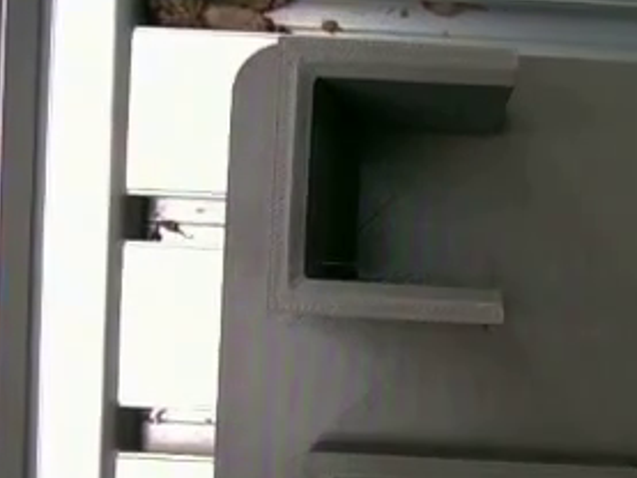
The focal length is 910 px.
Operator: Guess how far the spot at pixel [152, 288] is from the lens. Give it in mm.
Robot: 177 mm
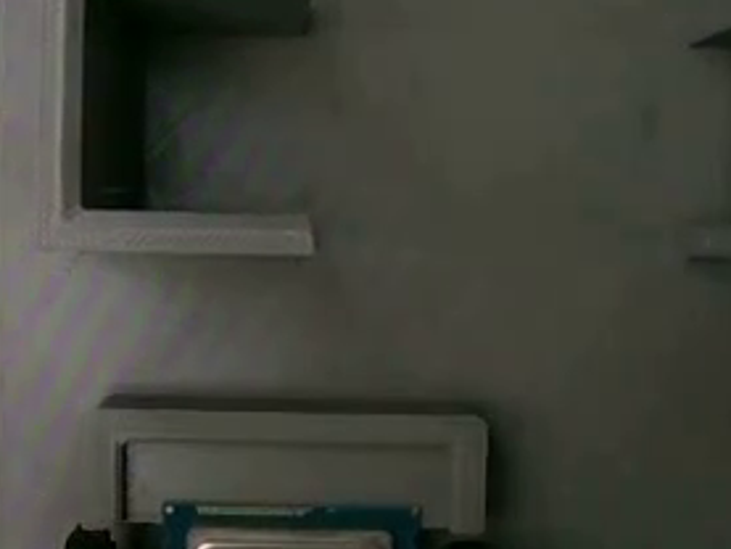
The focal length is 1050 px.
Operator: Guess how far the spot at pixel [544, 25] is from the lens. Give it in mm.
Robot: 166 mm
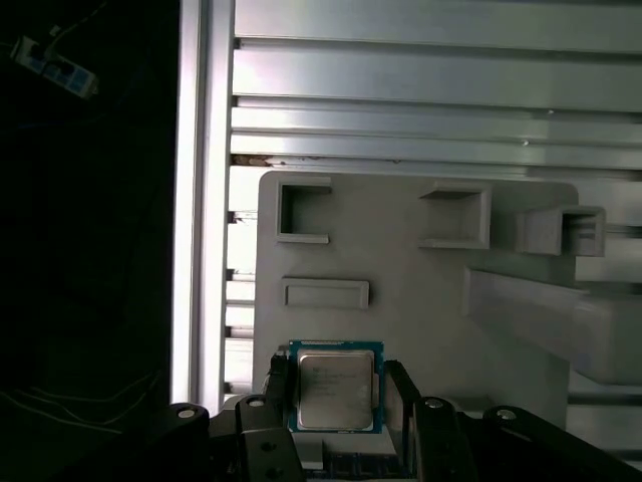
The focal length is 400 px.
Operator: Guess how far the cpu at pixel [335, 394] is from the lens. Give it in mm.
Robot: 155 mm
